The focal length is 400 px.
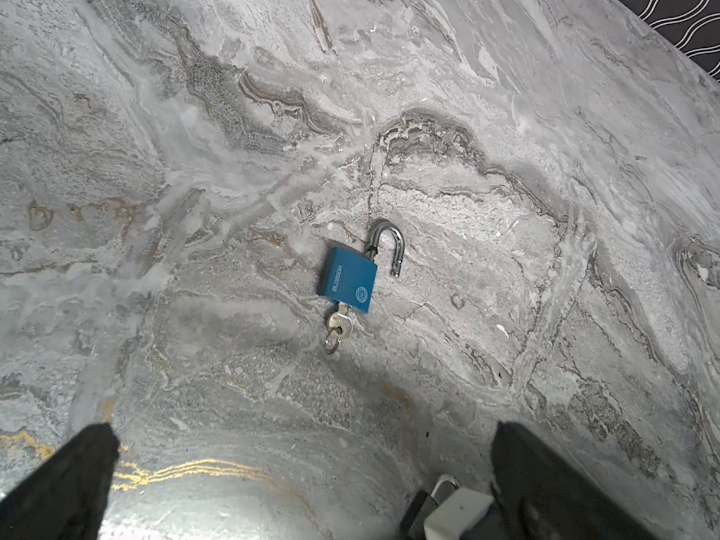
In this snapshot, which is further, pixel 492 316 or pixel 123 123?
pixel 492 316

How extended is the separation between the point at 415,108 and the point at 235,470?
0.972 ft

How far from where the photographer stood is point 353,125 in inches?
12.42

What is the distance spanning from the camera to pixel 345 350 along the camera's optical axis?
288 mm

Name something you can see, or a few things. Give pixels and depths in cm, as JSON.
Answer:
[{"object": "shackle", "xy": [389, 244], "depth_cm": 31.8}, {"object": "key", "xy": [339, 321], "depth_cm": 28.5}]

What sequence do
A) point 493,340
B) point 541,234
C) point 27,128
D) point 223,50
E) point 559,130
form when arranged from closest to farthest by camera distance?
point 27,128 < point 223,50 < point 493,340 < point 541,234 < point 559,130

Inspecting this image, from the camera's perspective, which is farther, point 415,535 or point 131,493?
point 415,535

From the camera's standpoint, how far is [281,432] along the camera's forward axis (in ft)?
0.847

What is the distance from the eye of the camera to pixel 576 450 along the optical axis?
0.385m

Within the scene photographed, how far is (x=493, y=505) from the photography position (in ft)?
0.634

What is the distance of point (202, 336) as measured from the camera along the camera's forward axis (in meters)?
0.240

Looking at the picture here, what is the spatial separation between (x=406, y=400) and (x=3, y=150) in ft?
0.986

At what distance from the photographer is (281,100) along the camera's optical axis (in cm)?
28.6

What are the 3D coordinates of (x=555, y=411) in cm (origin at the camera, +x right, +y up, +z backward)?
(16.3, -11.0, -38.0)

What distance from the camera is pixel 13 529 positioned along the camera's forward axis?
63 millimetres

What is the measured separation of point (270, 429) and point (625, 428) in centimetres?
34.2

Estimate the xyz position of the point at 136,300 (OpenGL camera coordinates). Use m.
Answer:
(-0.134, -0.017, -0.223)

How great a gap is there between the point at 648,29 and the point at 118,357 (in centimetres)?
73.7
